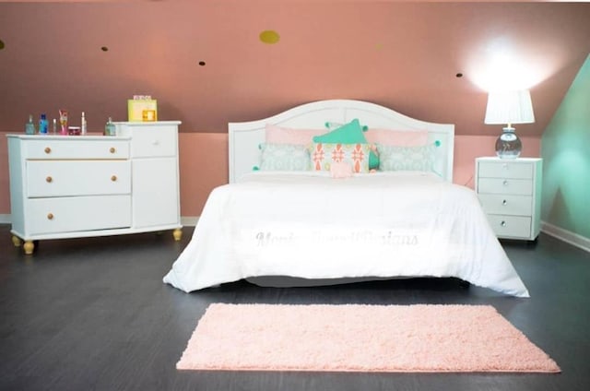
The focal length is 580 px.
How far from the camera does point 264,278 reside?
3.23 meters

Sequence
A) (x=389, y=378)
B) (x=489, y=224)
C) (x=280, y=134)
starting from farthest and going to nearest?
1. (x=280, y=134)
2. (x=489, y=224)
3. (x=389, y=378)

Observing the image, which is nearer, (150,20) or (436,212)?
(436,212)

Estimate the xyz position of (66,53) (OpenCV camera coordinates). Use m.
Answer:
(-1.82, -1.13, 4.59)

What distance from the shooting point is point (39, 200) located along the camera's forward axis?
419cm

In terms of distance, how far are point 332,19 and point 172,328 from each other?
2835 millimetres

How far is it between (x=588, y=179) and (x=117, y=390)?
3765 millimetres

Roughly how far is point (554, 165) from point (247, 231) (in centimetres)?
309

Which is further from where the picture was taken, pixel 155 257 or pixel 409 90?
pixel 409 90

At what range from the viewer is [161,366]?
2.12 m

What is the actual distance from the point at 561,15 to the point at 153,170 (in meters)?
3.32

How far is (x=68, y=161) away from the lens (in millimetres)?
4277

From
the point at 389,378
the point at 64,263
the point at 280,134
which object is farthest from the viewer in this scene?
the point at 280,134

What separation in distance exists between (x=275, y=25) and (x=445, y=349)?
302 cm

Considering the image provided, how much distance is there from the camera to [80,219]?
4336 millimetres

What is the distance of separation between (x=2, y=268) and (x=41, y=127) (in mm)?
1217

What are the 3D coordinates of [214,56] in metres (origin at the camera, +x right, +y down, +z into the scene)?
(-0.66, -1.13, 4.68)

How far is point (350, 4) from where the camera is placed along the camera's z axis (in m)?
4.34

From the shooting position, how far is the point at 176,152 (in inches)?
185

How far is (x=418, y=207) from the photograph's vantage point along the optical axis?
3.15 m

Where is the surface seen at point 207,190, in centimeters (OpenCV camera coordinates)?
(-81, -5, 535)

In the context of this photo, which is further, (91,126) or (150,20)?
(91,126)

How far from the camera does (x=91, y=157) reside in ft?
14.3
